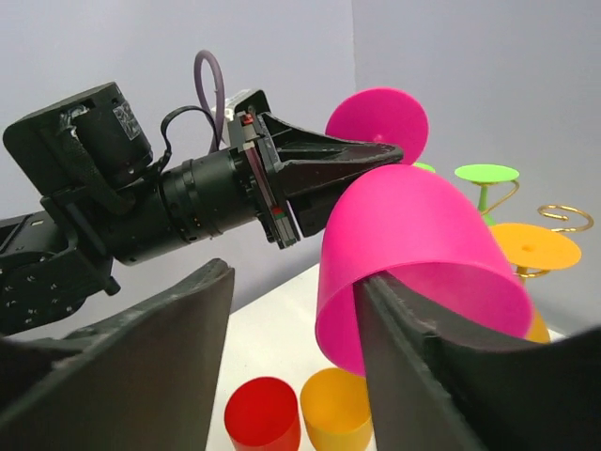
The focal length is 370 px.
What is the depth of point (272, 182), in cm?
22.0
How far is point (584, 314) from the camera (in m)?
0.65
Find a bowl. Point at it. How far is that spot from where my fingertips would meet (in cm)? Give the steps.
Where the fingertips would meet: at (291, 268), depth ≈ 14.9 cm
Bowl: at (413, 244), depth ≈ 12.6 cm
Ahead = object depth − fingertip depth = 12.6 − 14.9 = -2.3 cm
Right of the fingertips ≈ 4.2 cm
Down from the fingertips ≈ -1.1 cm
Distance = √(ahead² + right² + down²) = √((-2.3)² + 4.2² + (-1.1)²) = 4.9 cm
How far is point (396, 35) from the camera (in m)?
0.72
